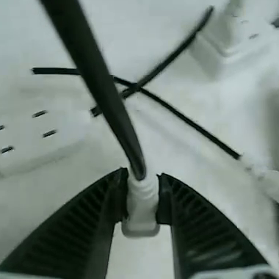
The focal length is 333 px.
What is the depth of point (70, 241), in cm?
9.2
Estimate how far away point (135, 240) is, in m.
0.176
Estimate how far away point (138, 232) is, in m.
0.128
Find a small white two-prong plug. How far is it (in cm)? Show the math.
Pixel: (139, 214)
Edges: (126, 203), (158, 203)
Size in pixels = 158 − 126 = 32 px
Physical size ≈ 1.2 cm
Distance = focal length × physical size / size in pixels = 333 × 1.2 / 32 = 12.5 cm
